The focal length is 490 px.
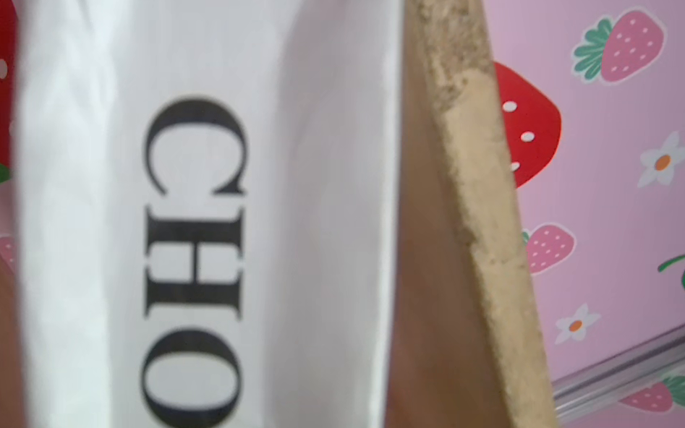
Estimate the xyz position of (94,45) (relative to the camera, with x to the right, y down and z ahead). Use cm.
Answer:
(-2.5, -1.6, 4.5)

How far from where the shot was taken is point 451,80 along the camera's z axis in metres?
0.12

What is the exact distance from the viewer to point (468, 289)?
0.474 feet

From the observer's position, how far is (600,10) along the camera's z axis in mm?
574

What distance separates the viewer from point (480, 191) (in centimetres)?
12.7

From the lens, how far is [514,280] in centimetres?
14.0

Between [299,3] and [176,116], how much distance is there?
0.02 meters

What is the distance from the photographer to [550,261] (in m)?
0.71

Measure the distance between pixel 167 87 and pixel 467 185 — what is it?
0.09 metres

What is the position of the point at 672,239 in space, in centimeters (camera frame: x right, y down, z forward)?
(38.8, 3.1, 77.2)

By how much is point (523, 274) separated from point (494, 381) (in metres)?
0.04

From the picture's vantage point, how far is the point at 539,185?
648 millimetres

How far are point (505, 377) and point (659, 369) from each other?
0.80 m

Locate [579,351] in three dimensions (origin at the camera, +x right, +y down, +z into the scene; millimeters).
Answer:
(308, 180, 816)

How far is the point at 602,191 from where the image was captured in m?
0.69

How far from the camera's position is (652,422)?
0.80m
